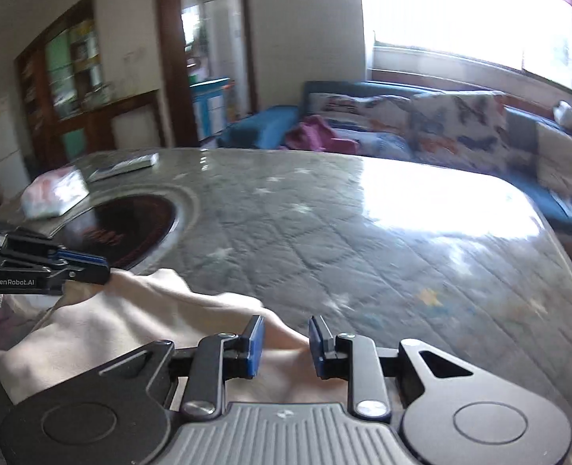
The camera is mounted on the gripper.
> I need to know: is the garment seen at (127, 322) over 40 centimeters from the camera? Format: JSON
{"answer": false}
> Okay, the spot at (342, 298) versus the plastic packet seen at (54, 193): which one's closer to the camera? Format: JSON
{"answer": "spot at (342, 298)"}
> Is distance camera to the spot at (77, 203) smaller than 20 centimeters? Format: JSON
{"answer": false}
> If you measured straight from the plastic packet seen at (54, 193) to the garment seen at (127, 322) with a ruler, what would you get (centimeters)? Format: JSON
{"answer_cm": 37.1}
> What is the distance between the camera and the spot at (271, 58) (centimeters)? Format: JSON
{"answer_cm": 180.7}
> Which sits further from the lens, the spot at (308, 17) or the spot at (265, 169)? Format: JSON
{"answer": "spot at (308, 17)"}
